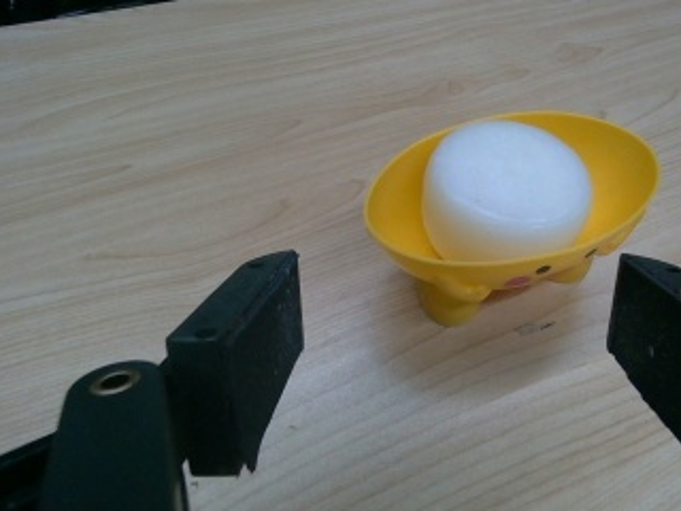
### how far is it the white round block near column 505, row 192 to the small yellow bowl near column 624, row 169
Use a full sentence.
The direct distance between the white round block near column 505, row 192 and the small yellow bowl near column 624, row 169 works out to 0.072 m.

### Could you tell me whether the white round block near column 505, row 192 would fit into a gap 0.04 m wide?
No.

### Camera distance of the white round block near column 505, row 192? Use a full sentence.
The white round block near column 505, row 192 has a depth from the camera of 0.168 m.

